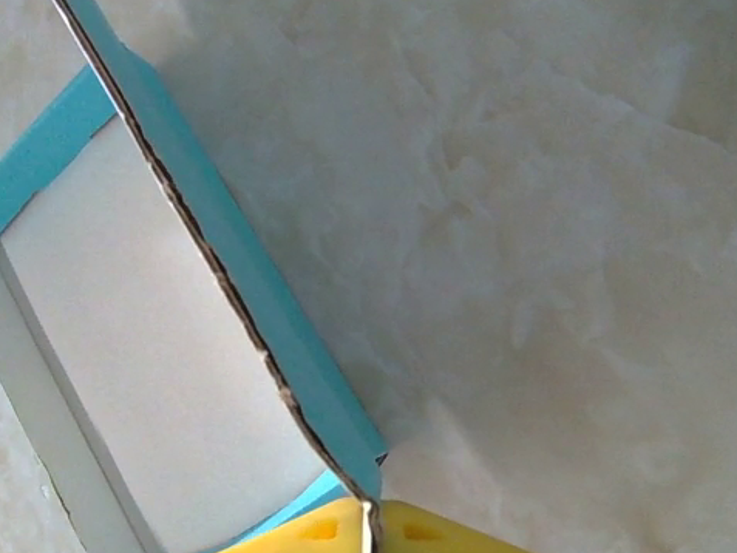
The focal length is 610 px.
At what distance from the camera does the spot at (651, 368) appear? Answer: 20.3 centimeters
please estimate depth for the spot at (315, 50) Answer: 24.9 centimeters
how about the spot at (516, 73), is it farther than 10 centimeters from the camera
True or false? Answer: True
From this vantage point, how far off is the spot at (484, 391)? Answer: 22.2 centimeters
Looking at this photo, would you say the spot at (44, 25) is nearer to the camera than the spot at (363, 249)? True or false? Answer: False
